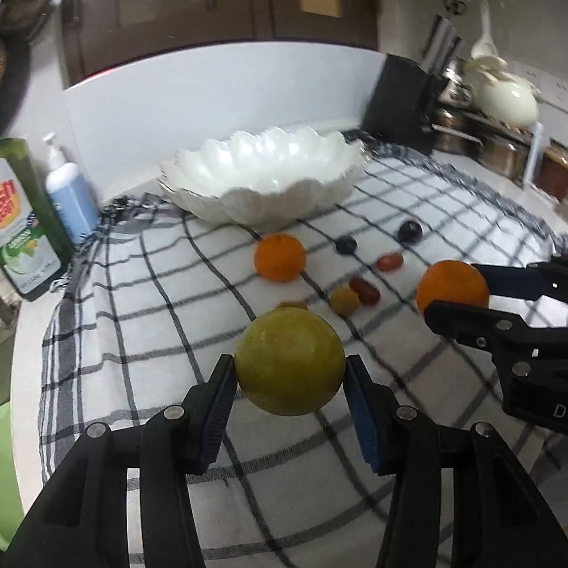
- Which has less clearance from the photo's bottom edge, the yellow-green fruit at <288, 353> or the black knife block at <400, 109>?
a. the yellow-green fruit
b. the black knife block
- a.
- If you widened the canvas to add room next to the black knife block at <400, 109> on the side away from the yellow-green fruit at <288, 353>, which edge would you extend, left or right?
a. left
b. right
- b.
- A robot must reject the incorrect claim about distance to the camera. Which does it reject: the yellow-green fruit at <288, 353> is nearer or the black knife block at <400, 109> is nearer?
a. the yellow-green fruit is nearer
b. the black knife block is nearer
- b.
